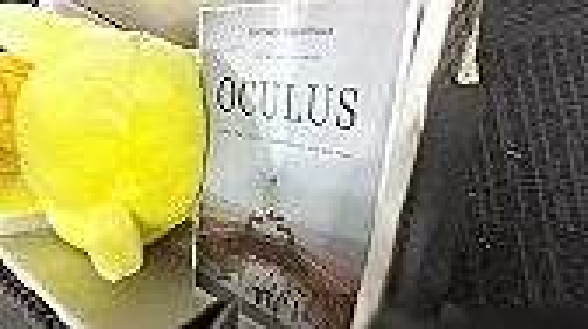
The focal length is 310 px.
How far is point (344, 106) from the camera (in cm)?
19.1
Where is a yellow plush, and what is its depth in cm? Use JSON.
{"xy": [131, 138], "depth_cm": 22.9}
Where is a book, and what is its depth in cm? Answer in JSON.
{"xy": [320, 71], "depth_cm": 19.8}
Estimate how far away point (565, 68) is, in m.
0.240
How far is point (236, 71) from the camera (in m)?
0.238
